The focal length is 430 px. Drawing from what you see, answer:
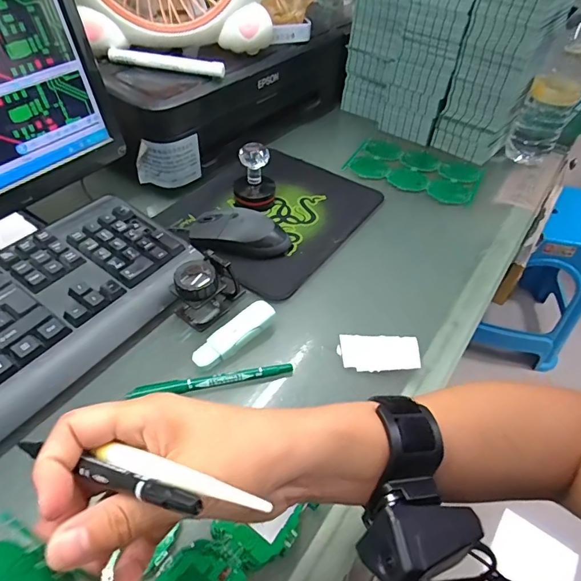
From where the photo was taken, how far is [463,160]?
0.668m

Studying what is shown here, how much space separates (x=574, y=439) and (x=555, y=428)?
0.61 inches

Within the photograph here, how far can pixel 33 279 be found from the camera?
40.3cm

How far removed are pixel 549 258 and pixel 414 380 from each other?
2.762 ft

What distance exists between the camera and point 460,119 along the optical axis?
2.100ft

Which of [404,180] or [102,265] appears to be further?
[404,180]

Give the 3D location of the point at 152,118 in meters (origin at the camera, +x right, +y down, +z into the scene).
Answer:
(-0.161, -0.200, 0.499)

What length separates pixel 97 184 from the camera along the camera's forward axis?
0.565 meters

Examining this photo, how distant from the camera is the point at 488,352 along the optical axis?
49.15 inches

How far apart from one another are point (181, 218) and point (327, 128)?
1.445ft

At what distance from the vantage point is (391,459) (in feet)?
0.767

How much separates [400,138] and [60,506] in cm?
68.1

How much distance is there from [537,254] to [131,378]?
1.018 metres

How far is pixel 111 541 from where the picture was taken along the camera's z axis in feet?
0.578

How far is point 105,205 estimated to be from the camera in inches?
19.09

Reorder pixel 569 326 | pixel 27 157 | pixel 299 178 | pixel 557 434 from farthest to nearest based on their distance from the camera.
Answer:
pixel 569 326 → pixel 299 178 → pixel 27 157 → pixel 557 434

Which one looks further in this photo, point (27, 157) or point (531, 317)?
point (531, 317)

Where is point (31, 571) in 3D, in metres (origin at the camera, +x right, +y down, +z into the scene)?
(-0.103, 0.112, 0.172)

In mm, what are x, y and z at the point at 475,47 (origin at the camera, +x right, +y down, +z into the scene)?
(247, -325, 575)

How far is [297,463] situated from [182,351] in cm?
21.9

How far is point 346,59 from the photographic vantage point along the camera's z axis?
71.9cm

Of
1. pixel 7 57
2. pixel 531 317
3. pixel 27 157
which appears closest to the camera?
pixel 7 57
